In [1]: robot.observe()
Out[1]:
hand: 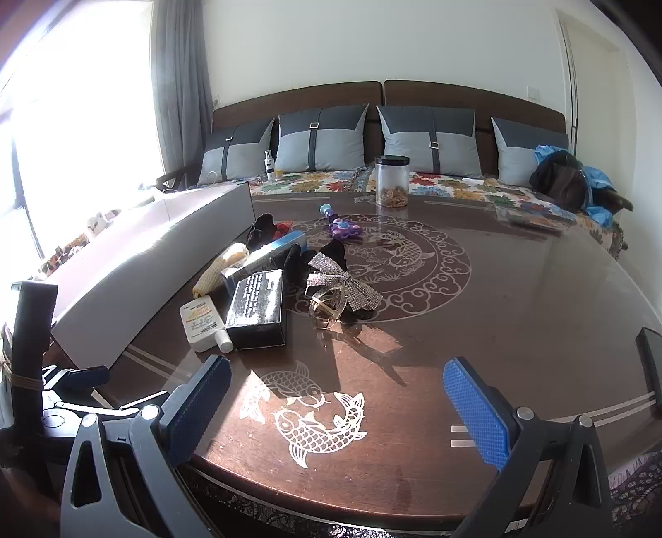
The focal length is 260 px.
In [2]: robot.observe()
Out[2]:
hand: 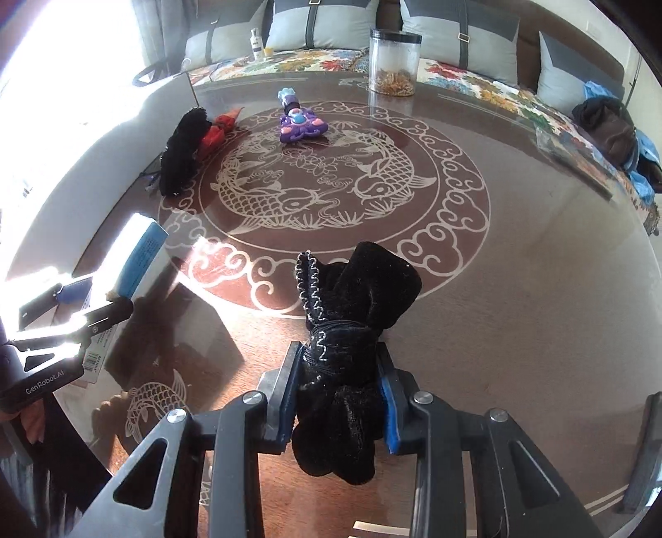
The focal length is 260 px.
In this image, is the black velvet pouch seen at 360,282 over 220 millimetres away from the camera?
No.

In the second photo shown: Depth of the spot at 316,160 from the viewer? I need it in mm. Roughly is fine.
239

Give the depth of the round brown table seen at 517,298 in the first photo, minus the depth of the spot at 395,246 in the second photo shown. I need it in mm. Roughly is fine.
97

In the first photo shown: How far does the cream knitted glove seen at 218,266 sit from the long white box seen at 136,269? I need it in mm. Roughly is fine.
123

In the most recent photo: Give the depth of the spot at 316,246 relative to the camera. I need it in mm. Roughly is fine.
188

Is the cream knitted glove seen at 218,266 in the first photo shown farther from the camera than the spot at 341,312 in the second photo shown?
Yes.

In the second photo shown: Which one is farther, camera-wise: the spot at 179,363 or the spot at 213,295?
spot at 213,295

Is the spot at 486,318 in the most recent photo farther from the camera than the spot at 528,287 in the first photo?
No.

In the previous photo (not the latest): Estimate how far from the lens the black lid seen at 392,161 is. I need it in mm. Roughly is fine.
518

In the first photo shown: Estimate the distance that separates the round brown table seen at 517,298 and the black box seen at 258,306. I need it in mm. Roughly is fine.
330

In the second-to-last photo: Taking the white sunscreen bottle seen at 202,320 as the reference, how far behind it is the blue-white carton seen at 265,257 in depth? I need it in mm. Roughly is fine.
63

